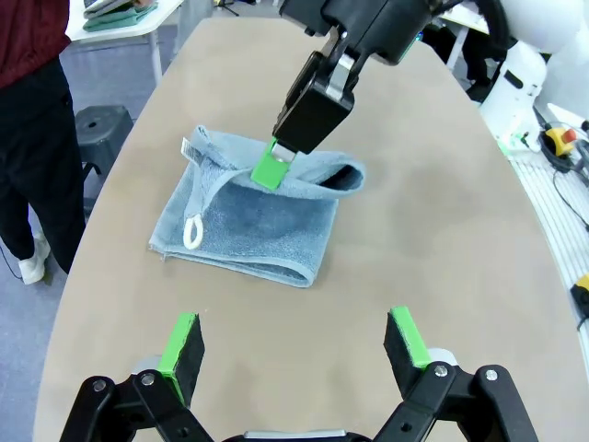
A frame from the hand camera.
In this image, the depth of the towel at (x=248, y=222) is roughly 14 in.
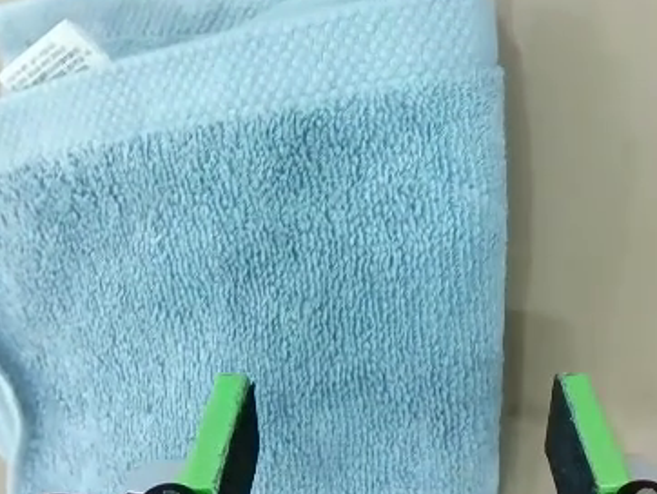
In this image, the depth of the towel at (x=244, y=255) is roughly 6 in.
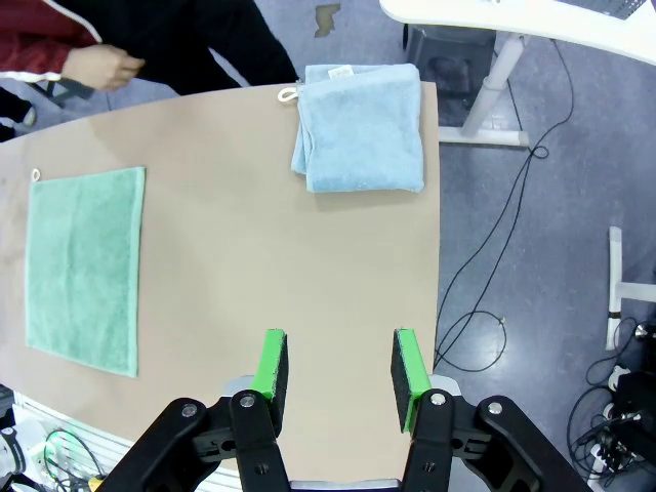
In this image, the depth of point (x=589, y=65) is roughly 49 in.
